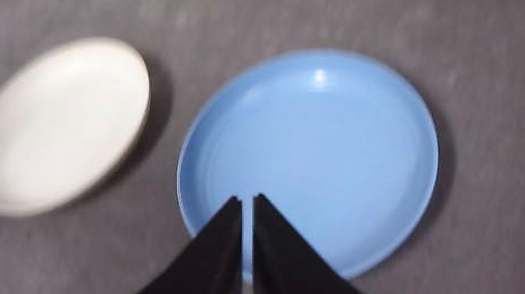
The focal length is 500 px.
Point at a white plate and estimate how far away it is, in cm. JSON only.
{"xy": [58, 126], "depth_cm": 51.0}
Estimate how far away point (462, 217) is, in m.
0.336
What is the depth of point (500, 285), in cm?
30.6
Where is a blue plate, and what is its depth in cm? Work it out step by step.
Location: (321, 131)
Opposite edges: (178, 167), (436, 161)
Apparent span = sqrt((436 - 178)^2 + (167 - 161)^2) = 258 px
Real span: about 19.7 cm
Distance = focal length * real span / apparent span = 500 * 19.7 / 258 = 38.2 cm
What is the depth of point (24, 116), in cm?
53.4
